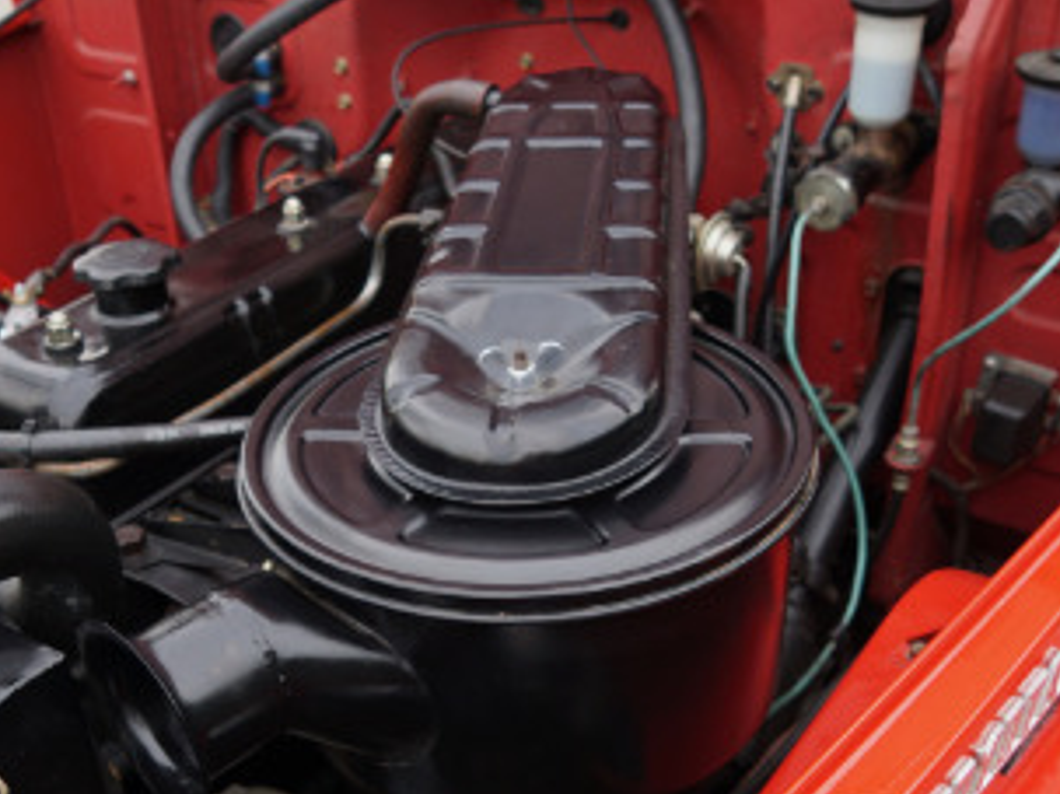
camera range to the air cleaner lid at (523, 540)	105.0 centimetres
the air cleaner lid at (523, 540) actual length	28.0 centimetres
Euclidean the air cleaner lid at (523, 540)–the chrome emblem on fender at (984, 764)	24.4 centimetres
